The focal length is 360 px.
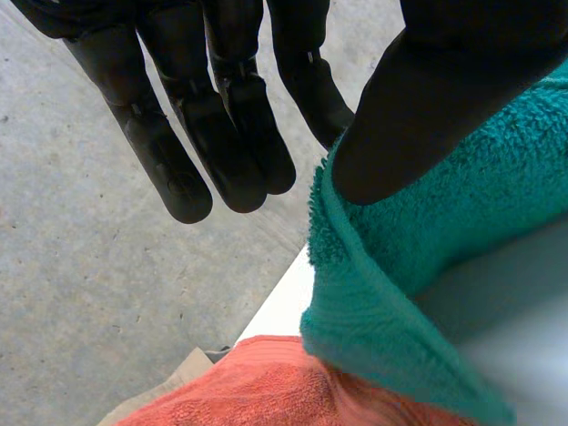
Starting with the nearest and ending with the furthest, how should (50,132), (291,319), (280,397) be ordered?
(280,397) → (291,319) → (50,132)

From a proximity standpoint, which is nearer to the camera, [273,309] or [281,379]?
[281,379]

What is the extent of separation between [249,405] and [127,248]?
41.2cm

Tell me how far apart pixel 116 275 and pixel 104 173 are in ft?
0.53

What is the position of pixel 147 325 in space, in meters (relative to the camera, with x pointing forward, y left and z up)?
(0.559, 0.214, -0.177)

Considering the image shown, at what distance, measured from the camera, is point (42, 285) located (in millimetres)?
518

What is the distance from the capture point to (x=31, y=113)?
1.764 ft

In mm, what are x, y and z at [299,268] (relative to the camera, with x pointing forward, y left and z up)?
(585, -26, -92)

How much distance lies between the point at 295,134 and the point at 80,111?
1.189 feet

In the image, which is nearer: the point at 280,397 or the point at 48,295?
the point at 280,397

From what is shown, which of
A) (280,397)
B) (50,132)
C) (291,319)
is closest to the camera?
(280,397)

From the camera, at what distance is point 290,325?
460mm

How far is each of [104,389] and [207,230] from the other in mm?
283

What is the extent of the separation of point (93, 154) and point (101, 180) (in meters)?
0.04

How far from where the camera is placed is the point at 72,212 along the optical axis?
0.54 metres

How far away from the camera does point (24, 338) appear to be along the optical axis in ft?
1.65

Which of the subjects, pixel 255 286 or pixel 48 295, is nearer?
pixel 48 295

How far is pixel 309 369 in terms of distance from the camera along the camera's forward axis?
252 millimetres

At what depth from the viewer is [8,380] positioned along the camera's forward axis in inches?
19.40

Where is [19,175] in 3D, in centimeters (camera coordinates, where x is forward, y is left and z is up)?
(52.4, 39.0, 5.6)

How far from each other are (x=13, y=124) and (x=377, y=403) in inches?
23.99

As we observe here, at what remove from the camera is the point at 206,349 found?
0.58 meters

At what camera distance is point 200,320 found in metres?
0.58
